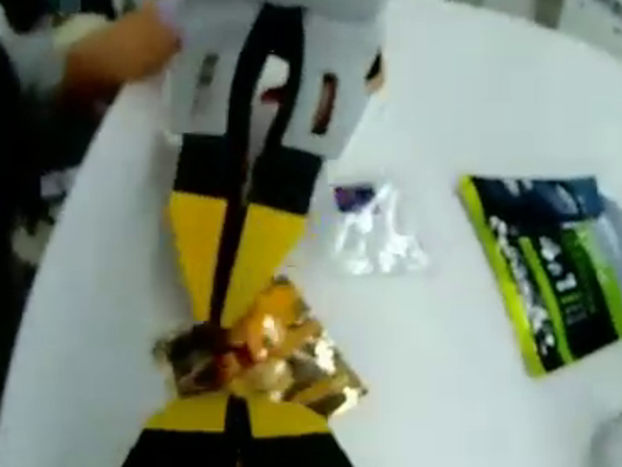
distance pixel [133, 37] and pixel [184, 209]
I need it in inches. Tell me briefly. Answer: As the crow flies, pixel [133, 37] to pixel [184, 209] is 9.1 inches.
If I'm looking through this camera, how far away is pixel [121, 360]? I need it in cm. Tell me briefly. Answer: From the viewpoint of this photo, pixel [121, 360] is 12.9 centimetres away.
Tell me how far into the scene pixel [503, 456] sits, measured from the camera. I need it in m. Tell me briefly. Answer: From the lens, pixel [503, 456] is about 0.113 metres away.
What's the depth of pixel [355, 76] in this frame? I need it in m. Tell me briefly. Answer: The depth of pixel [355, 76] is 0.120 metres.
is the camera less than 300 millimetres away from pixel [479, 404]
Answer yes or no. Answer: Yes
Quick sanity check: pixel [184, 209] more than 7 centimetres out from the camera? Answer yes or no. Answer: Yes
